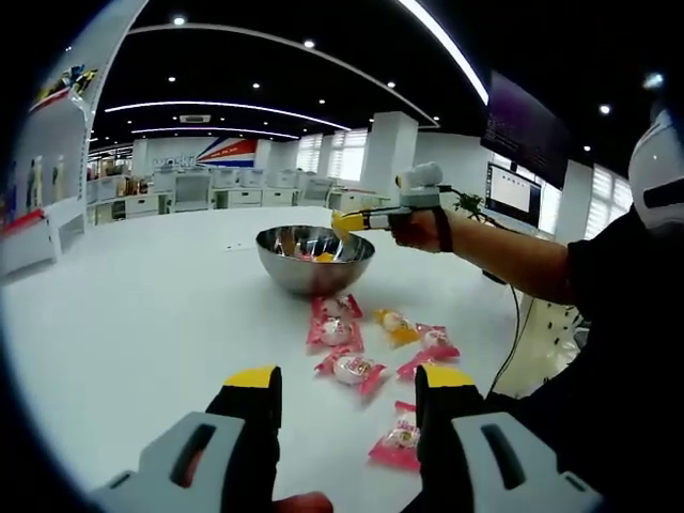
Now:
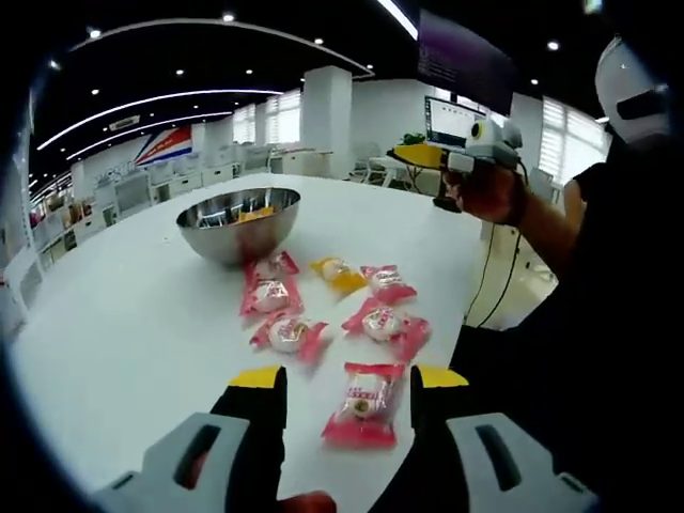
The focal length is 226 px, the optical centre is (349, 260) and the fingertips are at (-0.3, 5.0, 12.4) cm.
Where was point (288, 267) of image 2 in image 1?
[352, 310]
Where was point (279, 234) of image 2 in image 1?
[350, 279]
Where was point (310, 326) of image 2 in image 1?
[372, 366]
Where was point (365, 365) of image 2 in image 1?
[413, 405]
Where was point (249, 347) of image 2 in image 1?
[312, 373]
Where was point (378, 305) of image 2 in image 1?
[428, 359]
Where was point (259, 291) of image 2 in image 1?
[327, 325]
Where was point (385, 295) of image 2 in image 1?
[434, 351]
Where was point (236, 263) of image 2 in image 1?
[304, 294]
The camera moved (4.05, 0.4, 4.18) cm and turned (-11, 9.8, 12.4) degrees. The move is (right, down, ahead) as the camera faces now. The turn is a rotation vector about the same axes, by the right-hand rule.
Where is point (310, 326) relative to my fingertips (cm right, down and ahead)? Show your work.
Match in image 1: (372, 366)
Lens distortion: too large to triangulate
Estimated depth ≈ 19.8 cm
Right of the camera ≈ -3.6 cm
Down from the camera ≈ 6.0 cm
From the fingertips = (right, down, depth) - fingertips = (-3.6, 6.0, 19.8) - (-0.3, 5.0, 12.4) = (-3.3, 1.0, 7.4) cm
Between the fingers? no
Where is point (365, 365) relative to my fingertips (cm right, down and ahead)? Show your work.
Match in image 1: (413, 405)
Lens distortion: too large to triangulate
Estimated depth ≈ 17.1 cm
Right of the camera ≈ 1.3 cm
Down from the camera ≈ 8.6 cm
From the fingertips = (right, down, depth) - fingertips = (1.3, 8.6, 17.1) - (-0.3, 5.0, 12.4) = (1.6, 3.6, 4.7) cm
Between the fingers? no
